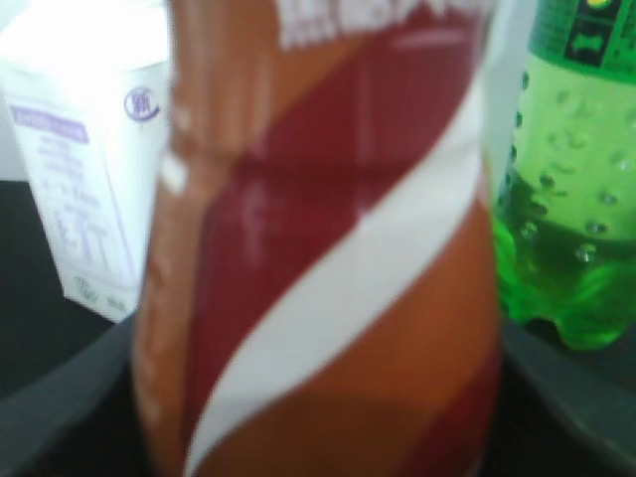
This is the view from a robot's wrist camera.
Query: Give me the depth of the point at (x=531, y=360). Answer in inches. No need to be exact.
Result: About 3 inches
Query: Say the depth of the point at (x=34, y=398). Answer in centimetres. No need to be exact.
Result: About 7 centimetres
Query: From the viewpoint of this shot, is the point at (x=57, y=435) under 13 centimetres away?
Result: Yes
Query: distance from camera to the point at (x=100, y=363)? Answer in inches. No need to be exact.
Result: About 3 inches
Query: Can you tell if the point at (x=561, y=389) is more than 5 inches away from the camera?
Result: No
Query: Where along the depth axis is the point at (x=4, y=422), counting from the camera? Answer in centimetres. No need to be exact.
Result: About 6 centimetres
